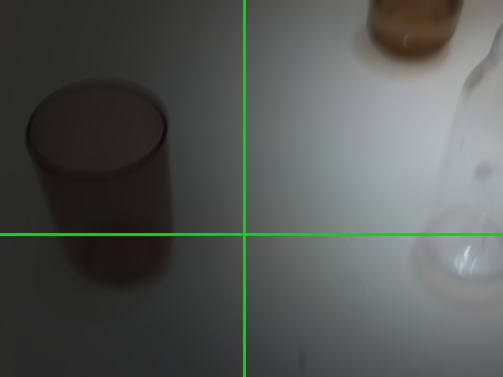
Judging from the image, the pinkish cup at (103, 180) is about 11.4 cm long.
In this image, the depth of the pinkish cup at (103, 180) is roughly 38.7 cm.
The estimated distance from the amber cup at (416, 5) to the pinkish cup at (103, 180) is 28.9 cm.
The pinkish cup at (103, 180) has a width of 6.6 cm.
